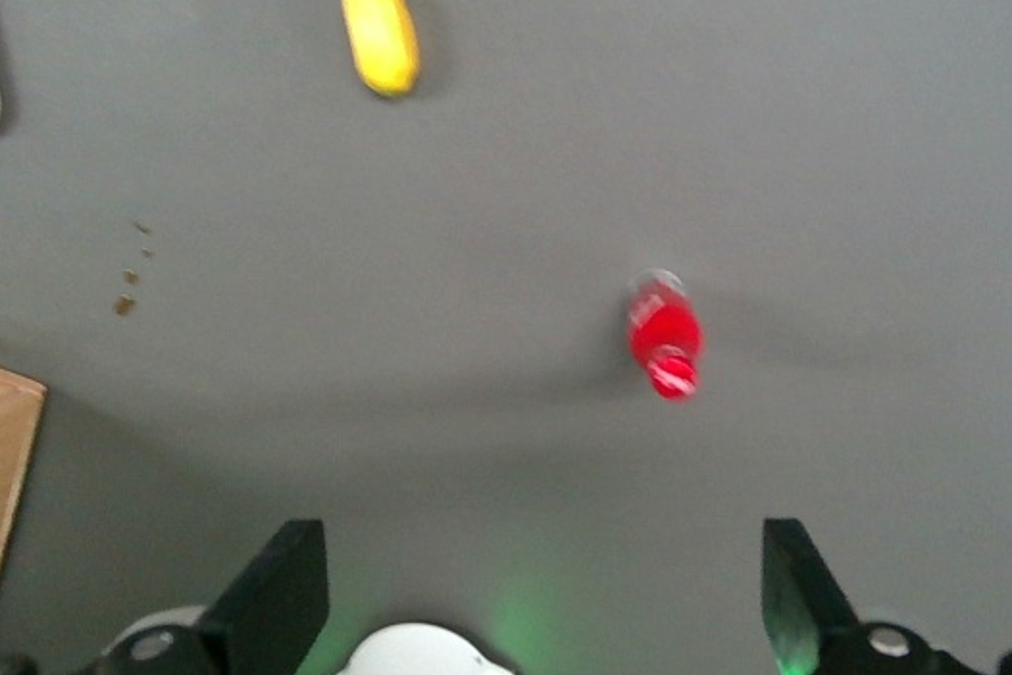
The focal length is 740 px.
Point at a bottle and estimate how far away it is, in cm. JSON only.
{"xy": [664, 331], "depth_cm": 49.8}
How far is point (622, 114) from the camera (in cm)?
59.7
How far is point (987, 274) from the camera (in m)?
0.619
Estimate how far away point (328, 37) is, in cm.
58.9
